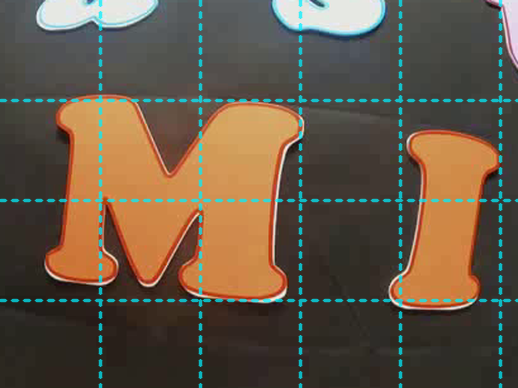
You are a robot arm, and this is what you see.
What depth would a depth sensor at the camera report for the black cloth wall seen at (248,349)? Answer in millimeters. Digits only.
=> 551
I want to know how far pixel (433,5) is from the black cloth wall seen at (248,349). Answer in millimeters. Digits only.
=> 755
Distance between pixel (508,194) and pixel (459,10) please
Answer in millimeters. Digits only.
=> 408
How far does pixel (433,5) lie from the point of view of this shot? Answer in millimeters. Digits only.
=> 635
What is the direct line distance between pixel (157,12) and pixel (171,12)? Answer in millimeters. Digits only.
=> 24
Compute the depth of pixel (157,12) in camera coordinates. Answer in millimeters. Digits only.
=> 610
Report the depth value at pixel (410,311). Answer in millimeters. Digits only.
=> 568
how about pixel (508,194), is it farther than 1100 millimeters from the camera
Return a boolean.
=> false
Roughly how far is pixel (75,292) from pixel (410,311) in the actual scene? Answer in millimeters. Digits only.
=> 513
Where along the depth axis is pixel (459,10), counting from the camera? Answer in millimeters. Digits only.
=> 637
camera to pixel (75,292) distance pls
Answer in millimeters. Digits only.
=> 542
